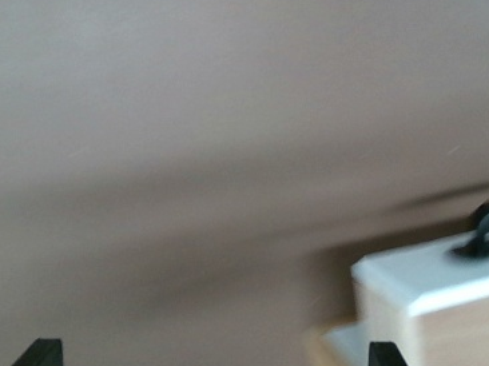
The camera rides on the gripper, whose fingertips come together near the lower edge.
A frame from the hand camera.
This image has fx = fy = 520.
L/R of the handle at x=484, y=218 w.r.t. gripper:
Right.
